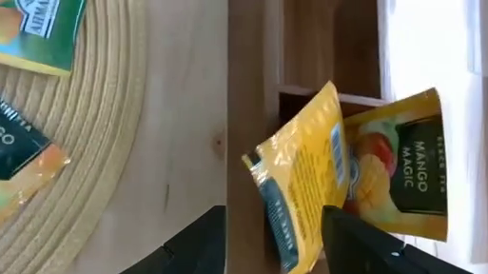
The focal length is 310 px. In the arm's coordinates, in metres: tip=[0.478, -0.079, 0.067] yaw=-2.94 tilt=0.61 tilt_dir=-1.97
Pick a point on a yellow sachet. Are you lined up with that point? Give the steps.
Yellow sachet: pixel (301, 185)
Going straight down, the gripper lands at: (276, 224)
Error right in the image ≈ 0.012 m
Error up in the image ≈ 0.015 m
Image right, in the arm's axes = (cos(yaw), sin(yaw)) = (cos(-2.94), sin(-2.94)) = (-0.980, -0.200)
Image up, in the arm's axes = (-sin(yaw), cos(yaw)) = (0.200, -0.980)
Move = error right × image right + error up × image up = 0.012 × (-0.980, -0.200) + 0.015 × (0.200, -0.980) = (-0.009, -0.017) m
Target = tip + move = (0.478, -0.079) + (-0.009, -0.017) = (0.469, -0.096) m
Length of the move = √((-0.009)² + (-0.017)²) = 0.019 m
Lined up (within 0.02 m)? 0.019 < 0.02, so yes
